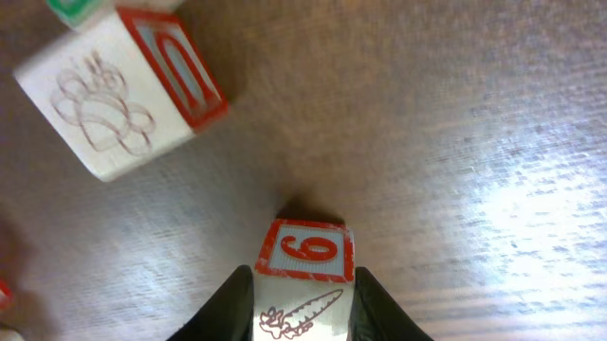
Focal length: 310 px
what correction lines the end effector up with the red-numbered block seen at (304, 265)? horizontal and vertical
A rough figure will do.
Needs 1mm right and 8mm up to point at the red-numbered block seen at (304, 265).
